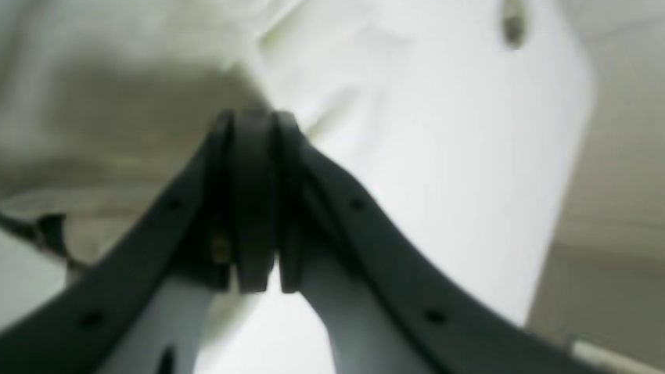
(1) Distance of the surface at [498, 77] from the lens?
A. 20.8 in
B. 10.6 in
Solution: A
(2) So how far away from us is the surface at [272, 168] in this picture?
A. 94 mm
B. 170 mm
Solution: A
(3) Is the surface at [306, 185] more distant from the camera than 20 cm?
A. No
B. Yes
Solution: A
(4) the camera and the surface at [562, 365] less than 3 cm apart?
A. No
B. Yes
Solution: A
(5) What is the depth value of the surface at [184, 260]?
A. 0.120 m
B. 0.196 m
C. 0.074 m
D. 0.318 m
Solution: C
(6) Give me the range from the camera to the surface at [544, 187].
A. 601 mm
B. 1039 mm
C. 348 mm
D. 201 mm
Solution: A
